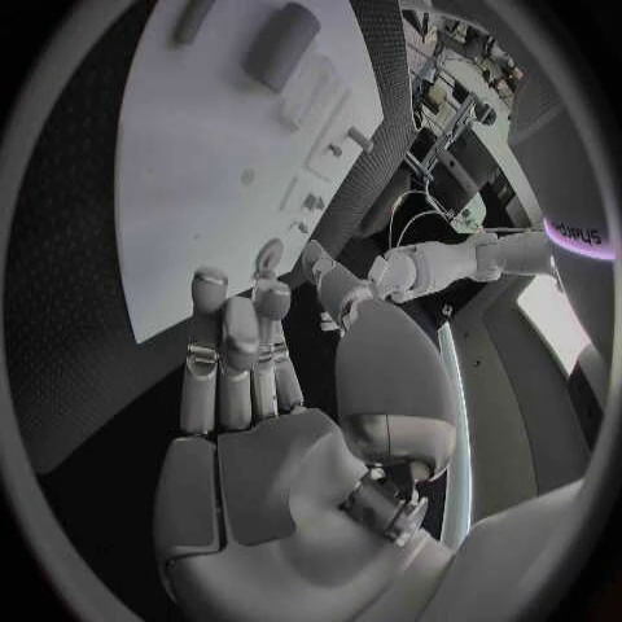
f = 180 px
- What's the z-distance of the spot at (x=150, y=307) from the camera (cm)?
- About 16.3 centimeters.
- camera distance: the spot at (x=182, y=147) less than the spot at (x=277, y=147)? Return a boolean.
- True
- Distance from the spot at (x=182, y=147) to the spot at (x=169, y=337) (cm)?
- About 25.5 centimeters.
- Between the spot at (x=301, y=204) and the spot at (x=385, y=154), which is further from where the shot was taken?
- The spot at (x=385, y=154).
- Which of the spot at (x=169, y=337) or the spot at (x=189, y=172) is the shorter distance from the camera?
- The spot at (x=189, y=172).
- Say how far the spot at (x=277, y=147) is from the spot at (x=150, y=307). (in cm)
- About 21.6 centimeters.
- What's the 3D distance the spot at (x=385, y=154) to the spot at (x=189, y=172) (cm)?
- About 52.4 centimeters.
